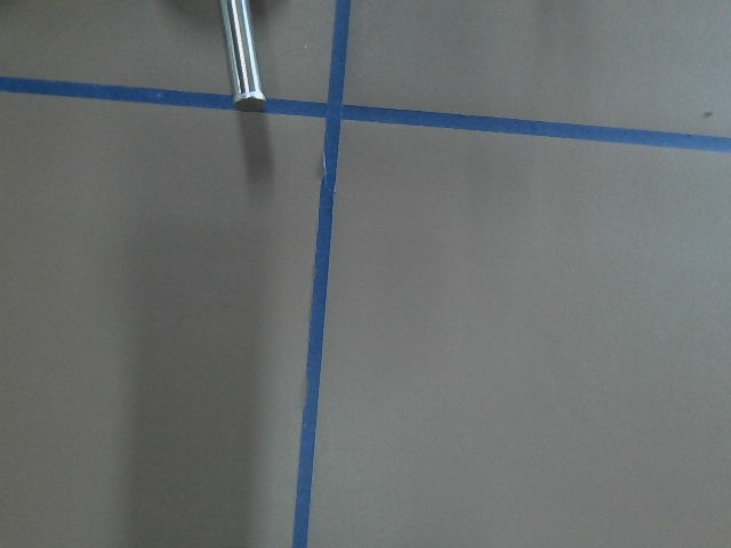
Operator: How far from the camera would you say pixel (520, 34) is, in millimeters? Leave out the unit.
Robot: 363
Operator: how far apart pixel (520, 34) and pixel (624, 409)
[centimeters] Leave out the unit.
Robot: 26.9
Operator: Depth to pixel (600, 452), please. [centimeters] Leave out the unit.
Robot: 36.8
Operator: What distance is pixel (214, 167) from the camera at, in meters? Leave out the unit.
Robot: 0.357
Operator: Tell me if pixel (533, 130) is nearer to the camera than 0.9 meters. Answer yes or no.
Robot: Yes.
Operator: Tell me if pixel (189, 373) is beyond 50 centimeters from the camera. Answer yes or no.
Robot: No.
